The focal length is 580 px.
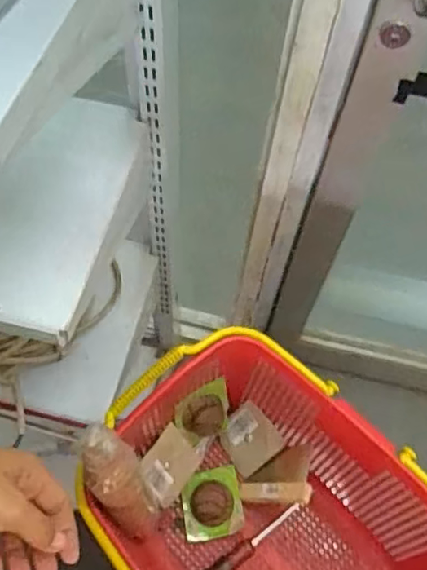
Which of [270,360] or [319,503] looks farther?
[319,503]

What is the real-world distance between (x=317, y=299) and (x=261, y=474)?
1.515 ft

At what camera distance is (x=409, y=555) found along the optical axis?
2.593 feet

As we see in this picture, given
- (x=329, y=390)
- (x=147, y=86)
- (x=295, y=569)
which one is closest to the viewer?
(x=147, y=86)

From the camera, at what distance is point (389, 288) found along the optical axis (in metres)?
1.119

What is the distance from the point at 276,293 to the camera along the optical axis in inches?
47.13

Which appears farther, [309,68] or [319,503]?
[319,503]

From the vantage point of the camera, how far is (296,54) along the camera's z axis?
66.2 centimetres

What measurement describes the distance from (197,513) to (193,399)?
15.5 centimetres

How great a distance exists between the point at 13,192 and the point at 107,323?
0.945 feet

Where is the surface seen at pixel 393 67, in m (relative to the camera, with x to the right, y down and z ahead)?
(0.209, -0.255, 0.663)

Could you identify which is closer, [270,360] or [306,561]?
[270,360]

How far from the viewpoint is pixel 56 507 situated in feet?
1.429

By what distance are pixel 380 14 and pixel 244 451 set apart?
600 millimetres

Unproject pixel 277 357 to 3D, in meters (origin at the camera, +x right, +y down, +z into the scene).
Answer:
(0.077, 0.086, 0.708)

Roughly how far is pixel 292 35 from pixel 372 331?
30.41 inches

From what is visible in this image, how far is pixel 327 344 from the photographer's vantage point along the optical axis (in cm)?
134.5

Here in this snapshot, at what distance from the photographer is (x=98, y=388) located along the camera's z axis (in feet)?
2.638

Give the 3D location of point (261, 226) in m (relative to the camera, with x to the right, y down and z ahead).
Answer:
(0.079, -0.100, 0.962)

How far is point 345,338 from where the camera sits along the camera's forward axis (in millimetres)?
1319

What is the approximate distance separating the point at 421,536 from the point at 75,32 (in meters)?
0.740

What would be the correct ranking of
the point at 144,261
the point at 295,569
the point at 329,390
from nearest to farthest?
the point at 329,390 < the point at 295,569 < the point at 144,261

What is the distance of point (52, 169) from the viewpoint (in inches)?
24.88
